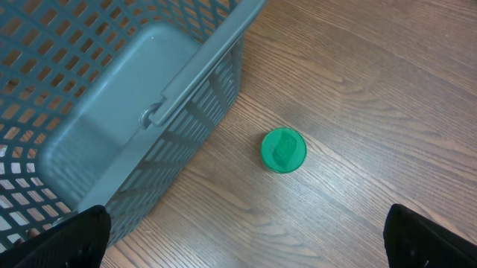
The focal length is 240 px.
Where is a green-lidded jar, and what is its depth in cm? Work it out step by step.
Location: (284, 145)
Edge pixels: (283, 127), (283, 173)
Apparent size = 173 − 127 = 46 px
Actual size ≈ 6.5 cm
Depth = focal length × actual size / apparent size = 240 × 6.5 / 46 = 33.9 cm
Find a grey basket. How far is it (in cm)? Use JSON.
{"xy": [120, 68], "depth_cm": 44.5}
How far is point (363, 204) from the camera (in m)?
0.401
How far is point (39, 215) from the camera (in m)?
0.336
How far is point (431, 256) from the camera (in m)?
0.071
